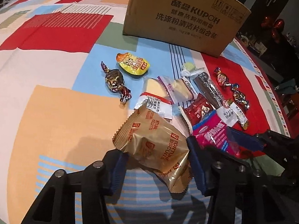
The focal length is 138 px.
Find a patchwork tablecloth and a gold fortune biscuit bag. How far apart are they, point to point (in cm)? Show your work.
Patchwork tablecloth: pixel (48, 119), depth ≈ 11.0 cm
Gold fortune biscuit bag: pixel (153, 141), depth ≈ 9.7 cm
Difference across the image ≈ 11.2 cm
Depth difference = 11.0 - 9.7 = 1.3 cm
Total distance = √(difference across the image² + depth difference²) = √(11.2² + 1.3²) = 11.3 cm
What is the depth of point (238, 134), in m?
0.142
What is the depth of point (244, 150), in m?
0.172
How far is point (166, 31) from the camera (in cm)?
23.6
